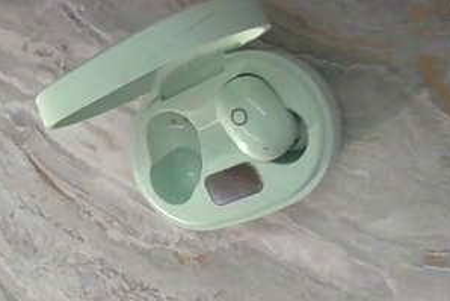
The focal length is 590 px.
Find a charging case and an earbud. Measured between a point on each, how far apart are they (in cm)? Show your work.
Charging case: at (192, 173), depth ≈ 15.5 cm
Earbud: at (255, 117), depth ≈ 14.3 cm
Offset in the image plane ≈ 2.1 cm
Depth offset = 15.5 - 14.3 = 1.2 cm
Distance = sqrt(offset in the image plane^2 + depth offset^2) = sqrt(2.1^2 + 1.2^2) = 2.4 cm
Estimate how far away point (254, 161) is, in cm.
14.7
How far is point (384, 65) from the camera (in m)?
0.144
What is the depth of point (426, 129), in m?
0.142
